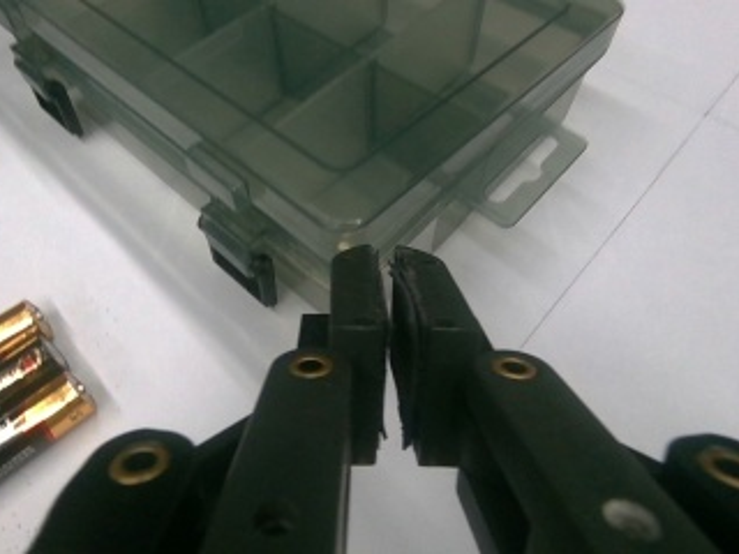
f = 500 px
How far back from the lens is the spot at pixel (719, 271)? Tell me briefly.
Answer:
Depth: 16.8 centimeters.
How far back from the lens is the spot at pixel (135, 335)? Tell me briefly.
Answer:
Depth: 15.5 centimeters.
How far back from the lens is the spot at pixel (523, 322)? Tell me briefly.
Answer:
Depth: 15.8 centimeters.
